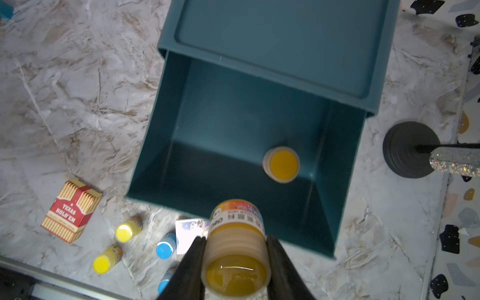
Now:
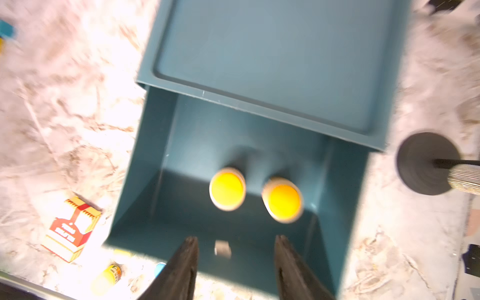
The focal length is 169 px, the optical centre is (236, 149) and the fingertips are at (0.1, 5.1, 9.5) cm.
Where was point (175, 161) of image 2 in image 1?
[185, 133]
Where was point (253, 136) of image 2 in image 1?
[257, 111]
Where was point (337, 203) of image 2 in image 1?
[333, 169]
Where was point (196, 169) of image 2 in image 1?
[204, 141]
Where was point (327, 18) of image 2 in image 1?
out of view
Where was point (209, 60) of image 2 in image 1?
[226, 30]
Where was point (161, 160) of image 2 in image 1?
[172, 131]
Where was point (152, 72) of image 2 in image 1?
[174, 38]
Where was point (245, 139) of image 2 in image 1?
[250, 113]
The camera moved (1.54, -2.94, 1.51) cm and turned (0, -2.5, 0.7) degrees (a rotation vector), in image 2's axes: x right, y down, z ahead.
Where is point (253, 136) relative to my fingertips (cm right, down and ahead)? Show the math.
In image 1: (257, 111)
Lens distortion: small, but non-square pixels can throw off triangulation
Depth by eye ≈ 18.6 cm
Right of the camera = (x − centre x) × depth ÷ focal length = (253 − 236) × 18.6 ÷ 169 = 1.9 cm
Down from the camera = (y − centre y) × depth ÷ focal length = (136 − 149) × 18.6 ÷ 169 = -1.4 cm
From the fingertips = (right, down, depth) − fingertips = (1.9, -1.4, 18.6) − (0.1, 5.1, 9.5) = (1.8, -6.5, 9.1) cm
Between the fingers? no
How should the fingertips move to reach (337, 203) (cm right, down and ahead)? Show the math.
In image 1: (333, 169)
Lens distortion: small
Corrected for the turn = (333, 169) rotated by (0, 2.5, -0.7) degrees = (343, 168)
Shift in y = 168 − 203 = -35 px
Pixels from centre = 168 − 149 = 19 px
Depth = (focal length × move down − pixels from centre × move ahead) ÷ shift = (169 × (-2.94) − 19 × 1.51) ÷ (-35) = (-496.86 − 28.69) ÷ (-35) = -525.55 ÷ (-35) = 15.0 cm
Right of the camera ≈ 9.0 cm
Down from the camera ≈ 4.5 cm
From the fingertips = (right, down, depth) − fingertips = (9.0, 4.5, 15.0) − (0.1, 5.1, 9.5) = (8.9, -0.6, 5.5) cm
Between the fingers? no
